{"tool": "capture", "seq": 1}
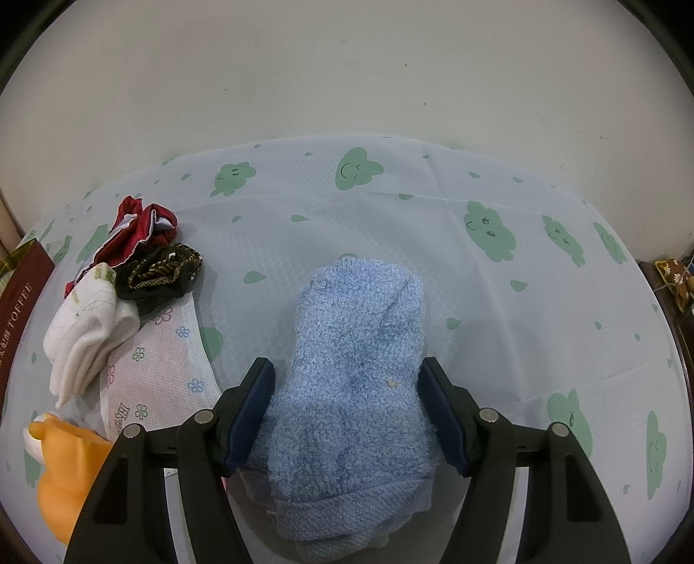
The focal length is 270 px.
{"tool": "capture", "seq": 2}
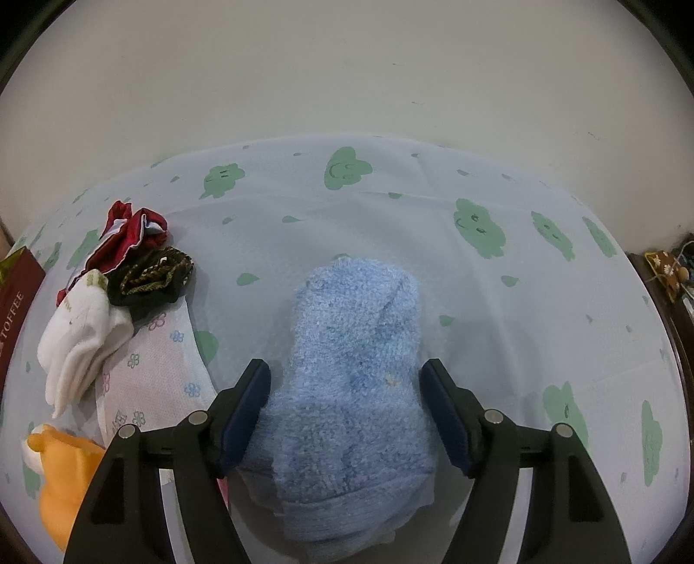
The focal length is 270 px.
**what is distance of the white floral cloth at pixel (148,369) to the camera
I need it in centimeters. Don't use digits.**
ten centimetres

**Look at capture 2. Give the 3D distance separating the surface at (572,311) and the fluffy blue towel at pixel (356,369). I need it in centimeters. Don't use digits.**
seventeen centimetres

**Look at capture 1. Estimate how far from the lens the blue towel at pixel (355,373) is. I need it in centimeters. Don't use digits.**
ten centimetres

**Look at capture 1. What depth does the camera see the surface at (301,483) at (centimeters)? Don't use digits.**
seven centimetres

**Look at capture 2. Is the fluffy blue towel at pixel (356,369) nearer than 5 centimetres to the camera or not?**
nope

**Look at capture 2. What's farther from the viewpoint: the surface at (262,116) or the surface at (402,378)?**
the surface at (262,116)

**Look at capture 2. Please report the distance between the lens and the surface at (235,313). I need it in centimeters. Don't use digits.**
fourteen centimetres

